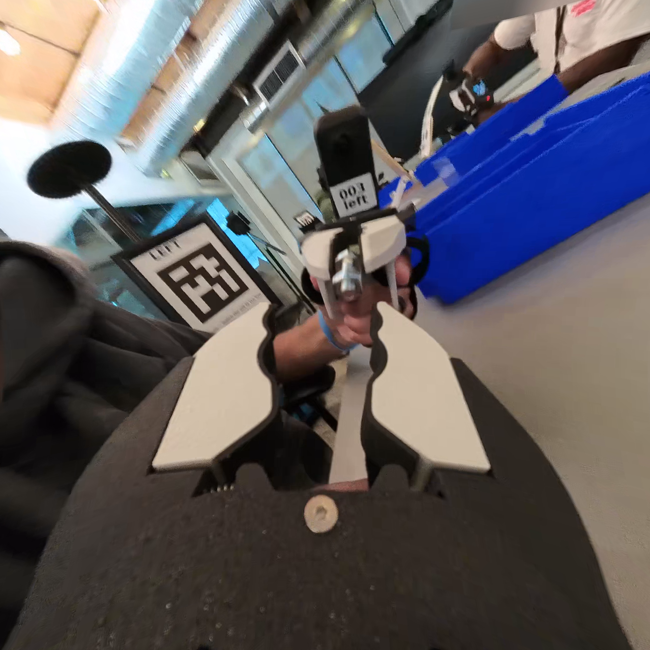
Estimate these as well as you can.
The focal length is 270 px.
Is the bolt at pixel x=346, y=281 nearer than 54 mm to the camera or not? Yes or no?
no

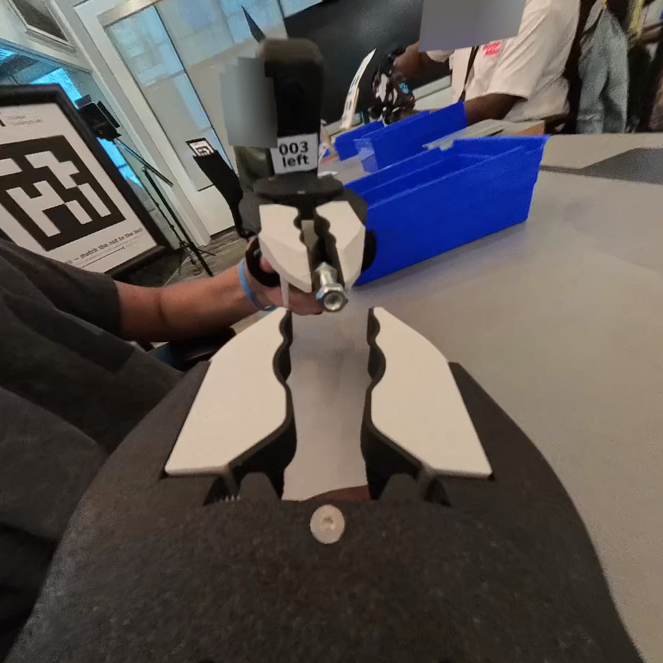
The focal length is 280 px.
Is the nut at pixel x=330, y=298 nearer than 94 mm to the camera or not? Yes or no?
no

